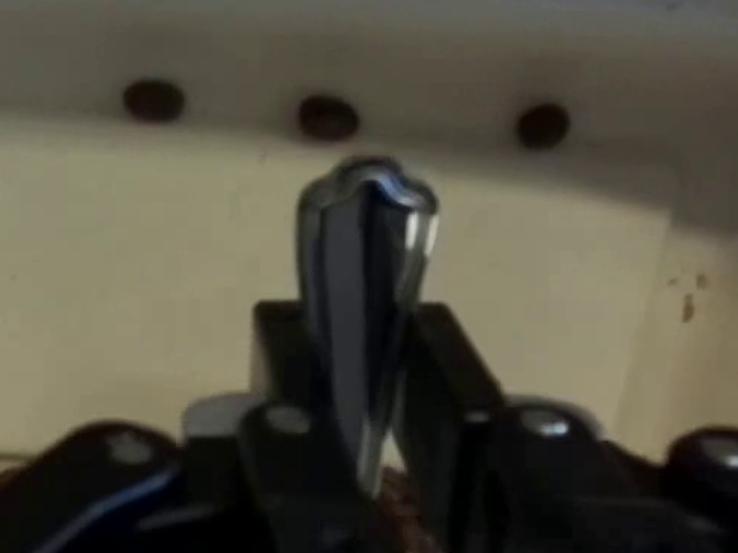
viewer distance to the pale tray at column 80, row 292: 215 millimeters
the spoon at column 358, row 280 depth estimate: 157 millimeters
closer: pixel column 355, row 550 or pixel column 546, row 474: pixel column 355, row 550
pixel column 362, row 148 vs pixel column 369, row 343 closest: pixel column 369, row 343
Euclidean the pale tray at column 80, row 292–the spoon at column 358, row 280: 81 millimeters
